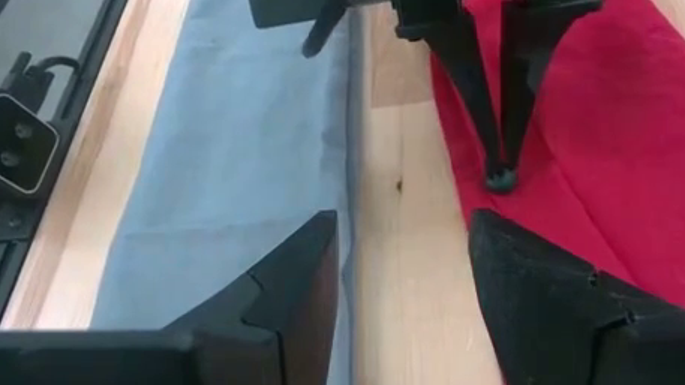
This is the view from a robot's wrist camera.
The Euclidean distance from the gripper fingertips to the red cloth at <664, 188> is 5.8 in.
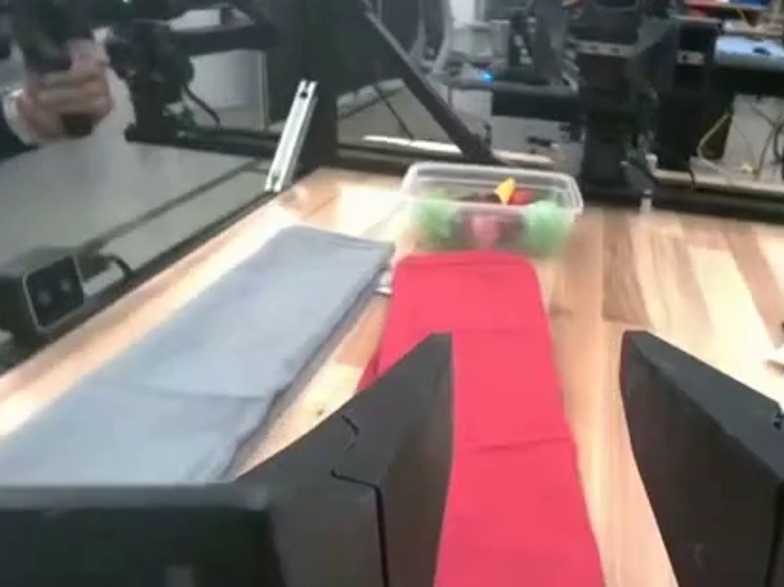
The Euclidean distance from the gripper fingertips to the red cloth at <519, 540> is 8.1 in.
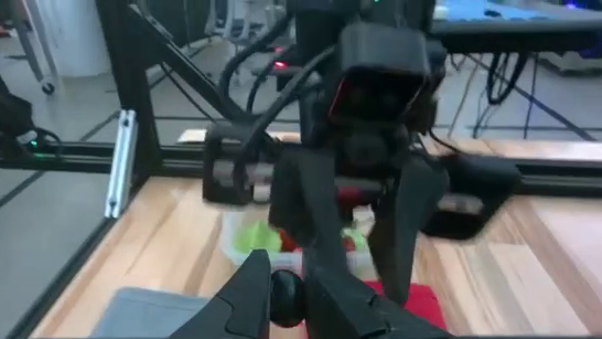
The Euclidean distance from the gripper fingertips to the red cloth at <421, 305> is 10.4 in.
